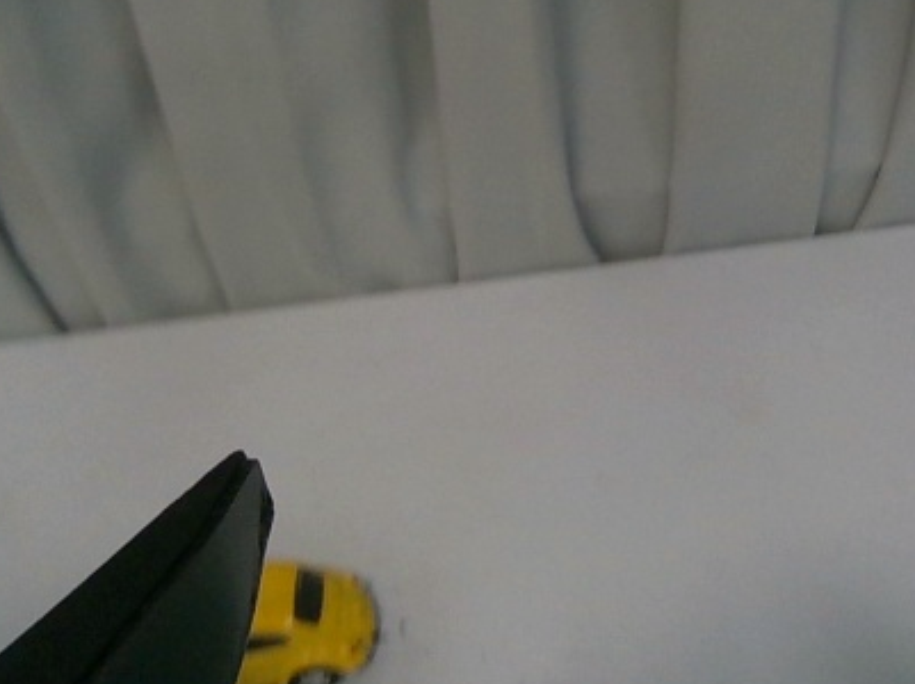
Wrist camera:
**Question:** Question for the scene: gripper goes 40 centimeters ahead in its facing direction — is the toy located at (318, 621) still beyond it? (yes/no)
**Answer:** no

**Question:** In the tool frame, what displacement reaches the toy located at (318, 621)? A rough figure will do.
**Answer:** left by 3 inches, down by 9 inches and forward by 6 inches

